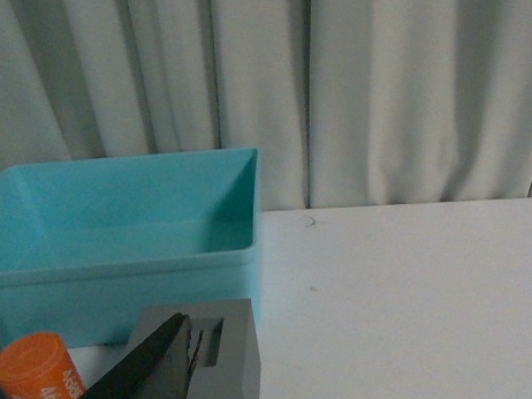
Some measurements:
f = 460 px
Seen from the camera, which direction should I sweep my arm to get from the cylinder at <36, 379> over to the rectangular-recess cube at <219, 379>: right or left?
Right.
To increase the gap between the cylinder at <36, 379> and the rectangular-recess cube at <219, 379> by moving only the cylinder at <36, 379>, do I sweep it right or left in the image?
Left.
